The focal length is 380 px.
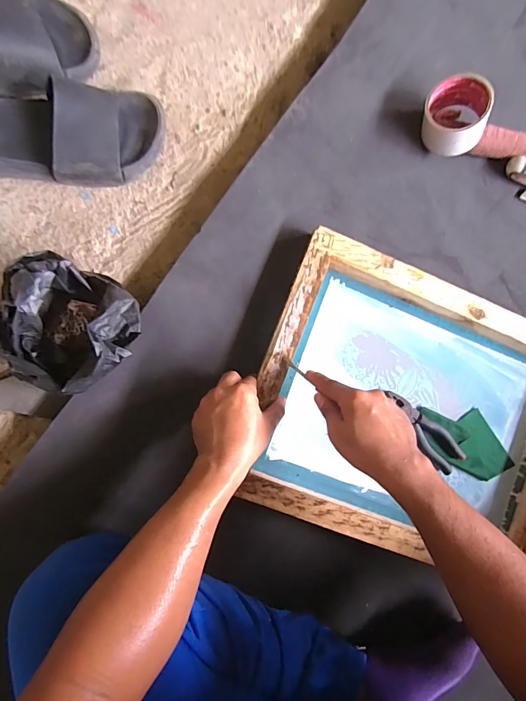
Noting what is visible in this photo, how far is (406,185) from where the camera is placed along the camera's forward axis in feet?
1.881

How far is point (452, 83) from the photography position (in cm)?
54.4

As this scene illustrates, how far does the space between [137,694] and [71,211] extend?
56.9 centimetres

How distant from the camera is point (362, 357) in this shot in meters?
0.549

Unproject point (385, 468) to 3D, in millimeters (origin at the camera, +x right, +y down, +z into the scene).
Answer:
(126, 124, 372)

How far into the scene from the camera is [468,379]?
0.557m

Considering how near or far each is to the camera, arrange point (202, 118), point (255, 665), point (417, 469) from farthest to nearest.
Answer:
1. point (202, 118)
2. point (255, 665)
3. point (417, 469)

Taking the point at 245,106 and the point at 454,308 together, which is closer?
the point at 454,308

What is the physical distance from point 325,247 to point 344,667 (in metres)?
0.559

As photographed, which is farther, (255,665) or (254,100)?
(254,100)

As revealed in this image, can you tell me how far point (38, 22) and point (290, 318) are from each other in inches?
18.56

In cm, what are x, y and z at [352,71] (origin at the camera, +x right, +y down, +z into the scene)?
(12.6, -37.7, 58.0)

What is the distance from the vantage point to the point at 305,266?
52.4 centimetres

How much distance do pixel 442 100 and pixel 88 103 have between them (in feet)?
1.520

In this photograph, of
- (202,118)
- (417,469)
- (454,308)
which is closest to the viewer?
(417,469)

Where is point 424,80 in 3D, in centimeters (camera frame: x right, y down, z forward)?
(23.4, -37.8, 59.5)

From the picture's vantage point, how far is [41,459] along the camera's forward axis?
0.479 meters

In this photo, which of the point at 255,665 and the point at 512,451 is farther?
the point at 512,451

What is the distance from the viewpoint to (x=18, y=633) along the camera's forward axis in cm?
36.0

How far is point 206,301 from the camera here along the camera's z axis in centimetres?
53.0

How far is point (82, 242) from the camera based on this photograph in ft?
1.835

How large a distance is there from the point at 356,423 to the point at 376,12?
56.8 cm

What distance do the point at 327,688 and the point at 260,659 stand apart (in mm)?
101
